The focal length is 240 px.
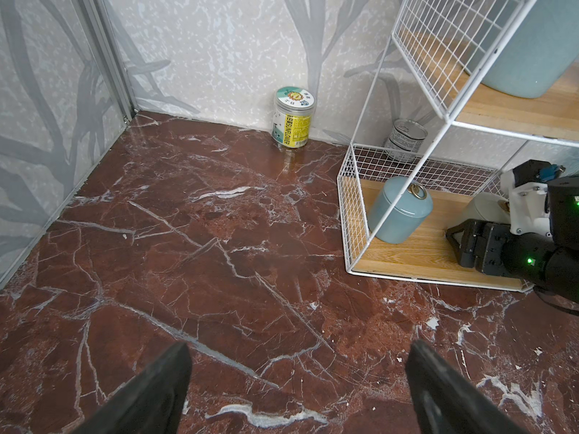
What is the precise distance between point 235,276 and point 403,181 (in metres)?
0.280

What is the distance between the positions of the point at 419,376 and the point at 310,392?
0.236m

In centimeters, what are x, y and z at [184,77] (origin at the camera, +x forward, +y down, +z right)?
(50.3, -26.7, -21.3)

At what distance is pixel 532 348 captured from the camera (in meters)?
0.340

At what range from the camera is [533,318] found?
36.9 centimetres

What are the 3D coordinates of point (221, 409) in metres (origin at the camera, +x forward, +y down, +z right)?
(0.256, 0.187, -0.070)

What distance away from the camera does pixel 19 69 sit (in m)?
0.337

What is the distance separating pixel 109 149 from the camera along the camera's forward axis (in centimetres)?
44.5

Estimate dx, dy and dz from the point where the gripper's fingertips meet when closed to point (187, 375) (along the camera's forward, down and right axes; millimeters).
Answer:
(2, 8, -43)

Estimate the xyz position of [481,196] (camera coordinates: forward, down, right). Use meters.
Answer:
(0.363, -0.030, 0.295)

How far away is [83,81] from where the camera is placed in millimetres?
436

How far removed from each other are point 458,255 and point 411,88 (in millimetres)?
339

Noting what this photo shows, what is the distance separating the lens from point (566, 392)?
1.018ft

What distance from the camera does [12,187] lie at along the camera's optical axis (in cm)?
34.5

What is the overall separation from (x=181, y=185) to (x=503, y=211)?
508 mm

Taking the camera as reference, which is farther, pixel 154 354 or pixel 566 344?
pixel 566 344

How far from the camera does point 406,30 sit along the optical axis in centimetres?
28.6

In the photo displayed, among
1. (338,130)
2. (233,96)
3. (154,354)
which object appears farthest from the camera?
(338,130)

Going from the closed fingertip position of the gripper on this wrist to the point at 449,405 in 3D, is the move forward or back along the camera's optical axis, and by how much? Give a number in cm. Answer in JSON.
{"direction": "back", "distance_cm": 2.9}

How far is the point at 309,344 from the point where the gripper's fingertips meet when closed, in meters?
0.231

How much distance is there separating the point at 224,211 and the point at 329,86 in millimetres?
331

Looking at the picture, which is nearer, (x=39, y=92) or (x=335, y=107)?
(x=39, y=92)

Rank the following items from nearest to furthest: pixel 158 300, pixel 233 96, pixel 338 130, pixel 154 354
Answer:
pixel 154 354, pixel 158 300, pixel 233 96, pixel 338 130

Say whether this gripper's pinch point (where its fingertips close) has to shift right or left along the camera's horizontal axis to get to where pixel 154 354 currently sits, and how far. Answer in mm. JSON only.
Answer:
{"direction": "left", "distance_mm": 153}

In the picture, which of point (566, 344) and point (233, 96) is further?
point (233, 96)

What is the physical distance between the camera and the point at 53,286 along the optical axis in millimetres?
302

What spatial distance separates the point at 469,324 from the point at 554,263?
0.140 meters
